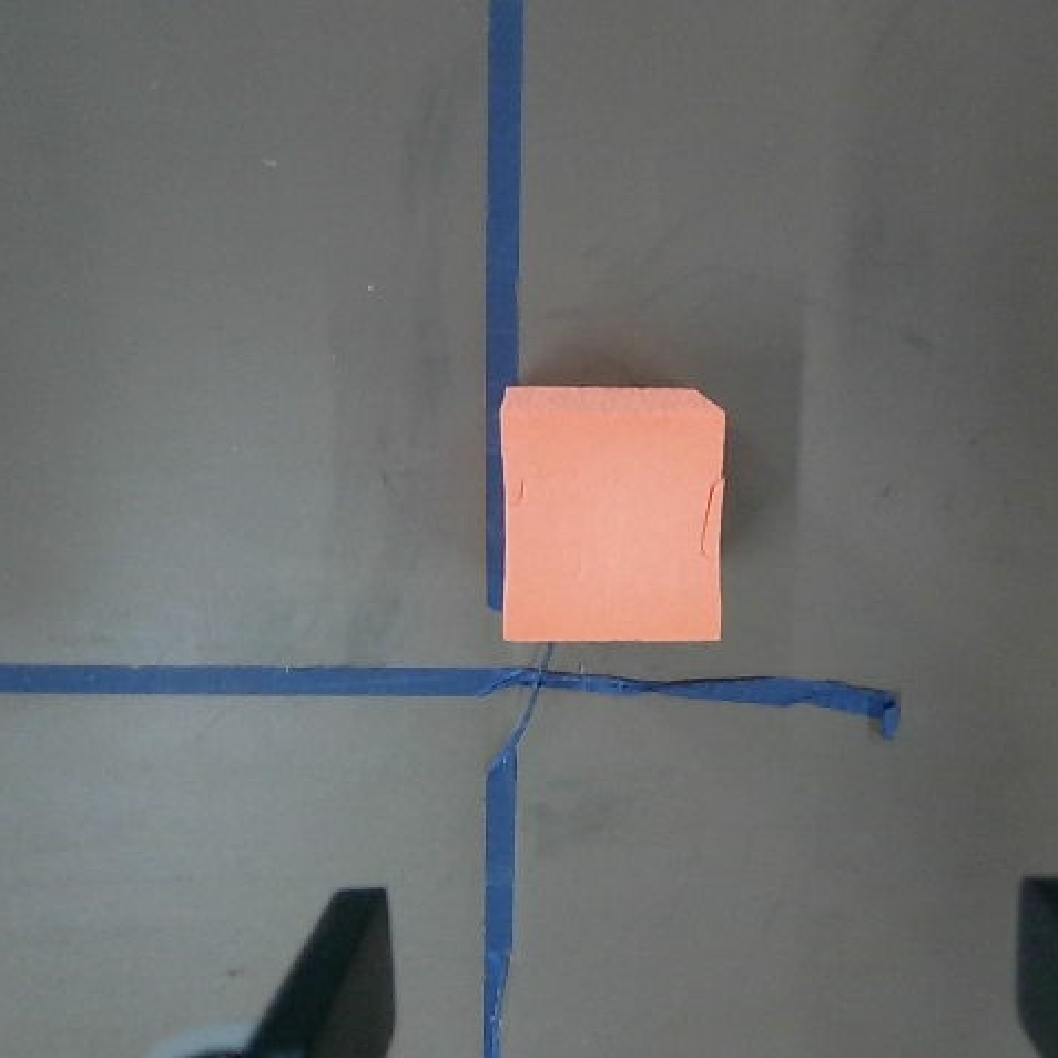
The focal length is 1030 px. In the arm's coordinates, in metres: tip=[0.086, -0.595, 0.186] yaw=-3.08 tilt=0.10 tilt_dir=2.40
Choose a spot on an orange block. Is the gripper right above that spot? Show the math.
Orange block: at (613, 471)
Spot straight below the gripper: (626, 621)
Gap right in the image ≈ -0.006 m
Gap up in the image ≈ 0.056 m
Image right, in the arm's axes = (cos(yaw), sin(yaw)) = (cos(-3.08), sin(-3.08)) = (-0.998, -0.062)
Image up, in the arm's axes = (-sin(yaw), cos(yaw)) = (0.062, -0.998)
Move = gap right × image right + gap up × image up = -0.006 × (-0.998, -0.062) + 0.056 × (0.062, -0.998) = (0.009, -0.056) m
Target = tip + move = (0.086, -0.595) + (0.009, -0.056) = (0.095, -0.651) m
Length of the move = √(0.009² + (-0.056)²) = 0.057 m
Lined up (within 0.02 m)? 0.057 ≥ 0.02, so no
